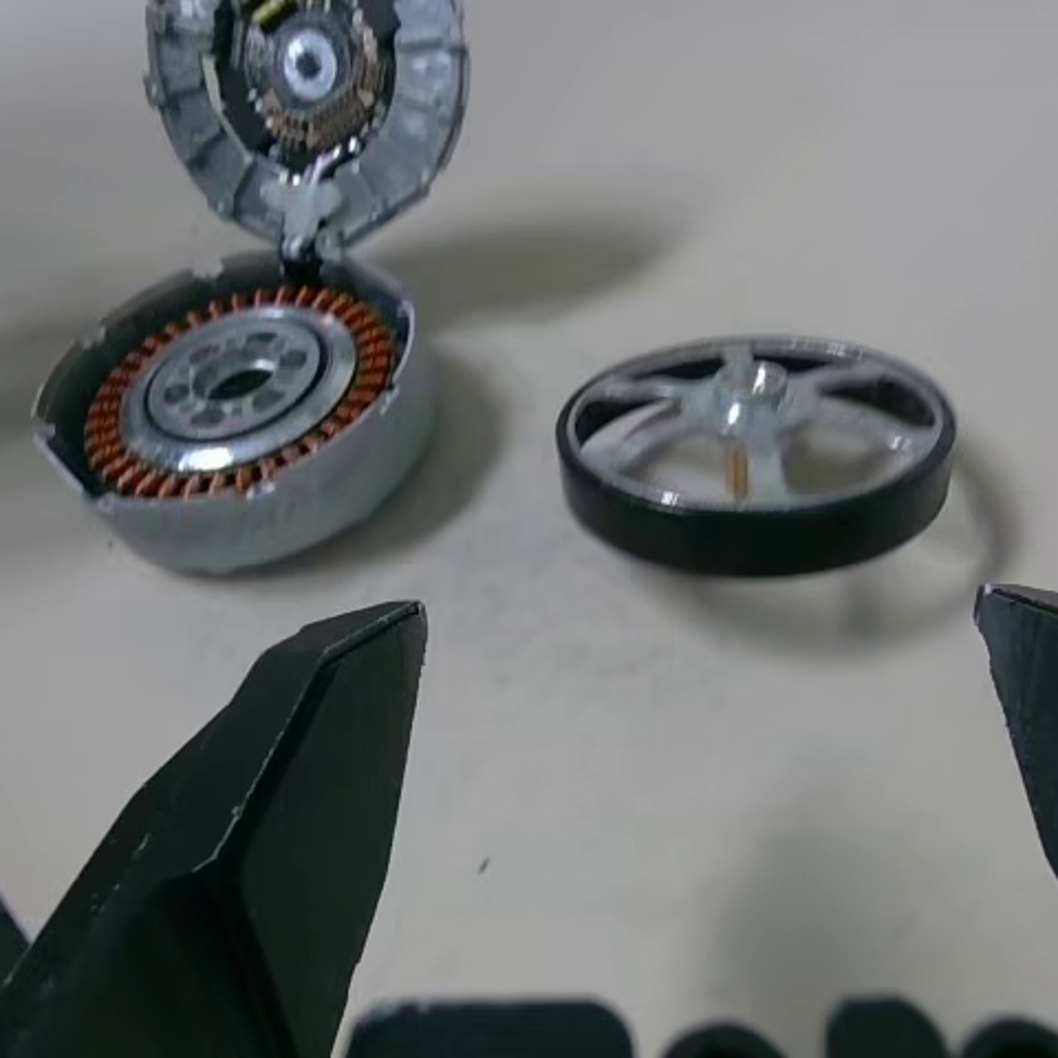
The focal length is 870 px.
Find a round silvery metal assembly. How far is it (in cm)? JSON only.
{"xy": [732, 457], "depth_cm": 18.5}
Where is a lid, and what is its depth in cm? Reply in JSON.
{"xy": [311, 111], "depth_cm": 22.0}
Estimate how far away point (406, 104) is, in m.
0.216
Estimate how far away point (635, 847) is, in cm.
15.9
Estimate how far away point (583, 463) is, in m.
0.174
